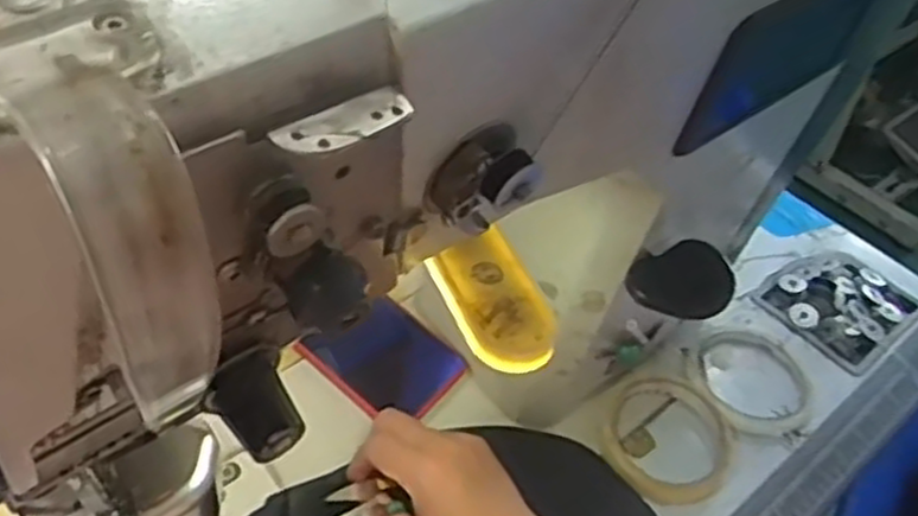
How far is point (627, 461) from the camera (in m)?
0.60
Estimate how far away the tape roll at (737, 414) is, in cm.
65.1
